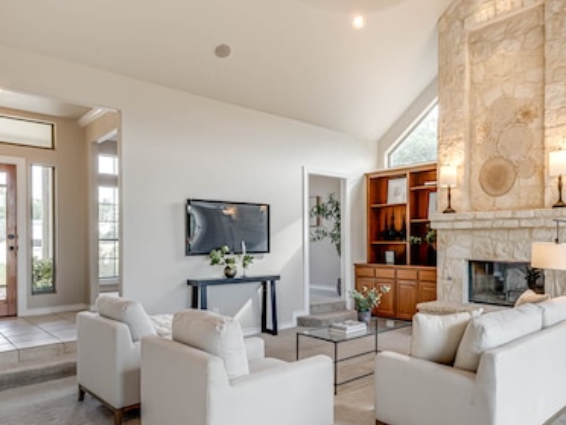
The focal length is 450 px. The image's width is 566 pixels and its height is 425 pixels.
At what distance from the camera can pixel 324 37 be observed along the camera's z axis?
5368 mm

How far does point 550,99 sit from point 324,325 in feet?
11.3

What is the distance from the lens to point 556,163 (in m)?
4.31

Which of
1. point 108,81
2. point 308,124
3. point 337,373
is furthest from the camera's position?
point 308,124

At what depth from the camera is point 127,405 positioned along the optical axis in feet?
10.5

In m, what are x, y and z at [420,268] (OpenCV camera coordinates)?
(2.02, 0.82, 6.22)

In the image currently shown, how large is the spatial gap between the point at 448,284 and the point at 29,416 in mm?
4418

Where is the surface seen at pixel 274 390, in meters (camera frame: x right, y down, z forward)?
(-0.03, 0.95, 2.36)

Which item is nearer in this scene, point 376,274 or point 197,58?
point 197,58

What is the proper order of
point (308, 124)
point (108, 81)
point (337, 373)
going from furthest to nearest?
point (308, 124) > point (108, 81) > point (337, 373)

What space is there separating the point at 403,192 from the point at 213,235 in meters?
3.11

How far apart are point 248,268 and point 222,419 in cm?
382

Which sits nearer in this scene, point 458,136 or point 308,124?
point 458,136

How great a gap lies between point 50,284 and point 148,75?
3.51 meters

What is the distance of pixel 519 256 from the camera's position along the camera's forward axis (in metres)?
4.70

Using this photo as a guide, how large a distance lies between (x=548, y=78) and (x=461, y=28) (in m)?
1.37

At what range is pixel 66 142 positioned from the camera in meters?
7.17

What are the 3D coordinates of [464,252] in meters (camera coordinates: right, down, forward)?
(2.29, 0.50, 5.28)

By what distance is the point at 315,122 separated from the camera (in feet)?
22.0

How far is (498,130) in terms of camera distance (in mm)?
5083

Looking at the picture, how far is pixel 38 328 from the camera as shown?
569 cm

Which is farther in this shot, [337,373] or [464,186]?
[464,186]

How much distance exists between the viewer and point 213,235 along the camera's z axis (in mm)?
5705
